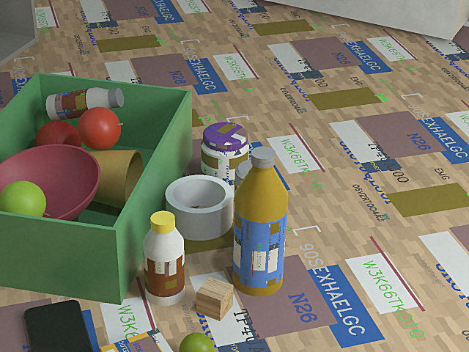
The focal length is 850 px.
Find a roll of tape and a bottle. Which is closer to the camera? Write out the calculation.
Roll of tape: pixel (203, 196), depth ≈ 127.1 cm
Bottle: pixel (259, 226), depth ≈ 104.9 cm
Depths: 104.9 < 127.1
Answer: bottle
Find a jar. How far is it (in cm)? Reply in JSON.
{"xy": [223, 150], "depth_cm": 124.4}
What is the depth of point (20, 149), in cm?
134.2
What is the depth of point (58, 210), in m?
1.183
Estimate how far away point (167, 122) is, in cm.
137.3
